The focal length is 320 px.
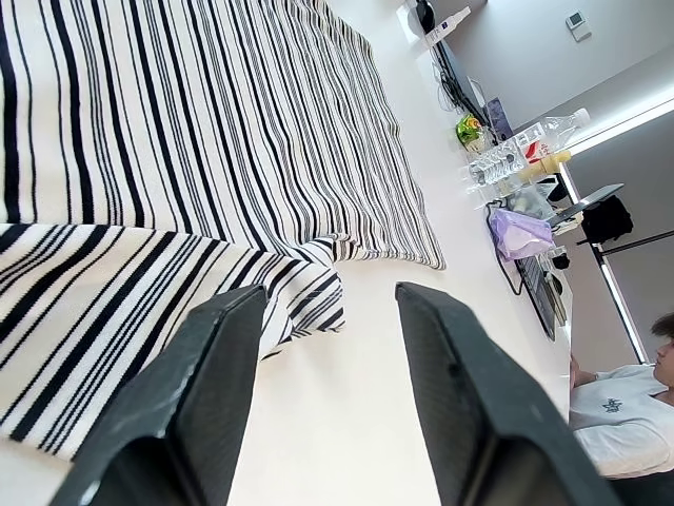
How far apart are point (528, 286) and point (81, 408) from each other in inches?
33.70

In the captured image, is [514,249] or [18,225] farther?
[514,249]

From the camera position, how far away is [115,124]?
0.444 feet

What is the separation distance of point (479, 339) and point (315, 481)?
129 millimetres

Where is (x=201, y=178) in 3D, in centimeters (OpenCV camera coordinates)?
(-6.6, -4.6, 15.9)

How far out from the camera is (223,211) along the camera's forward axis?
6.36 inches

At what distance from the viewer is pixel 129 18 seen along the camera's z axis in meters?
0.16

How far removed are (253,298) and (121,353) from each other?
5.4cm

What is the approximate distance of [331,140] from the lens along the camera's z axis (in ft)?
0.90

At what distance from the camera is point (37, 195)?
0.10 metres

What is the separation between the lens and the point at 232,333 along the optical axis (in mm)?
76

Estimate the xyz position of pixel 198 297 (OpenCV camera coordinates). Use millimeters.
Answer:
(-57, 11, 133)

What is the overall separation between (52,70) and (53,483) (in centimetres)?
14.5

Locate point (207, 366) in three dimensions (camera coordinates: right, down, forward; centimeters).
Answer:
(-2.5, 1.8, 6.2)

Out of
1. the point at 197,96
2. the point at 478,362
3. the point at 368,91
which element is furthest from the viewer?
the point at 368,91

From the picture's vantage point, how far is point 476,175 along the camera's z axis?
27.88 inches

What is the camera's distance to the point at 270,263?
164 millimetres

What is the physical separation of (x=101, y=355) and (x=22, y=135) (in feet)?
0.26

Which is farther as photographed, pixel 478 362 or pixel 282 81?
pixel 282 81

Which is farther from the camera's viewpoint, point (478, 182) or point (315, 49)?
point (478, 182)

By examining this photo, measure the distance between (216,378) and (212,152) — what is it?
14.1 centimetres

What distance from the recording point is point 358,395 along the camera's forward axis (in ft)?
0.64

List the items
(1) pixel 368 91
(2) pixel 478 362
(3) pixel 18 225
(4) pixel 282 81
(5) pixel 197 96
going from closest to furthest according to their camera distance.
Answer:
(2) pixel 478 362
(3) pixel 18 225
(5) pixel 197 96
(4) pixel 282 81
(1) pixel 368 91
